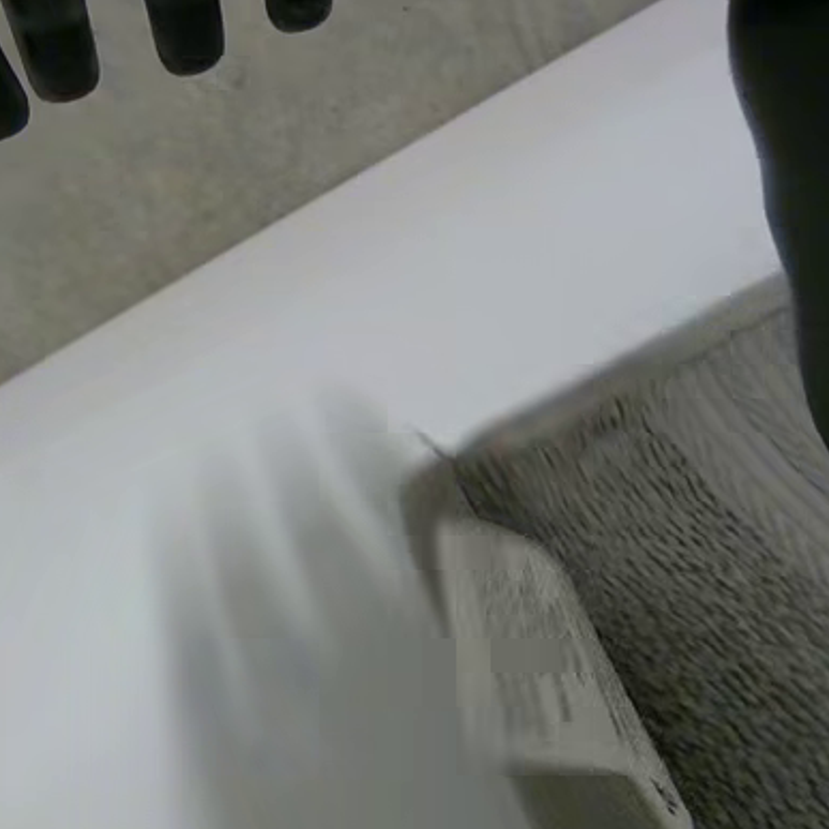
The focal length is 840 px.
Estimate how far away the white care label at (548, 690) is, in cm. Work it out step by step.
True size ≈ 3.4 cm
Edge pixels: (468, 732), (607, 661)
Size in the image = √((607 - 468)² + (732 - 661)²) = 156 px
Distance from the camera = focal length · true size / size in the image = 840 · 3.4 / 156 = 18.3 cm
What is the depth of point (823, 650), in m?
0.16
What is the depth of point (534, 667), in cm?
18.5
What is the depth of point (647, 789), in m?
0.15
